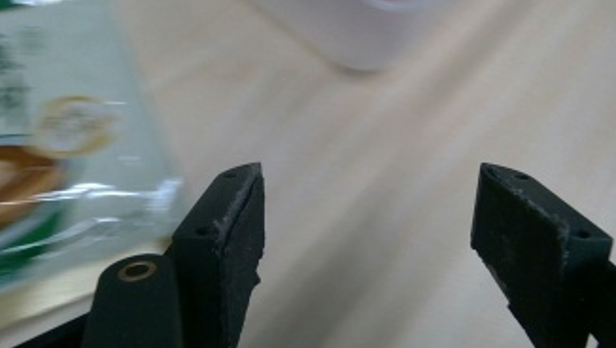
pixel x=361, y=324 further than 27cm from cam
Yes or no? No.
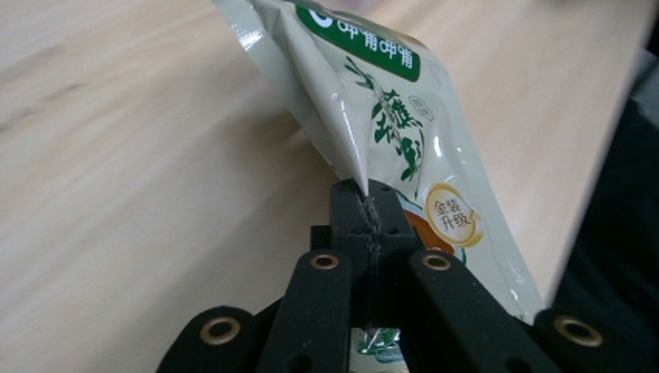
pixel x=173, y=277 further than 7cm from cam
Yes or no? Yes.
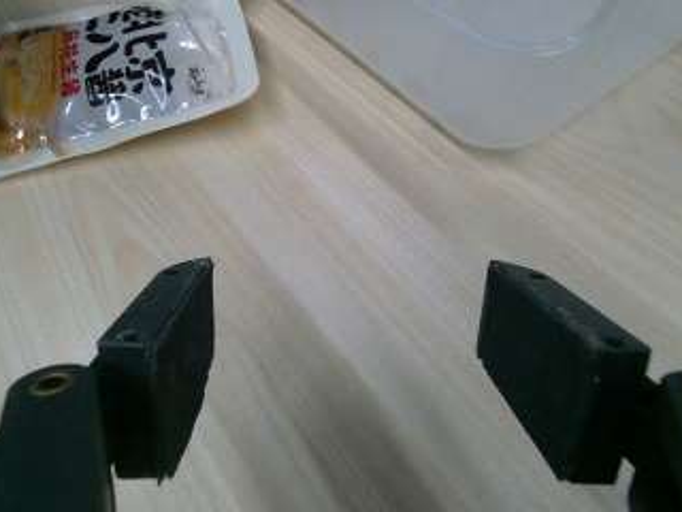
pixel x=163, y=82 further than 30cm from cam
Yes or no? No.
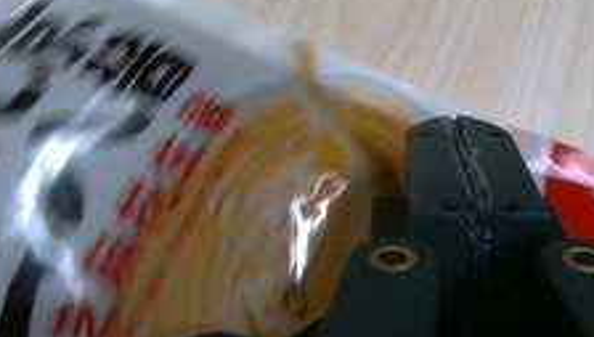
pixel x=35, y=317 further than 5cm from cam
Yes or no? Yes.
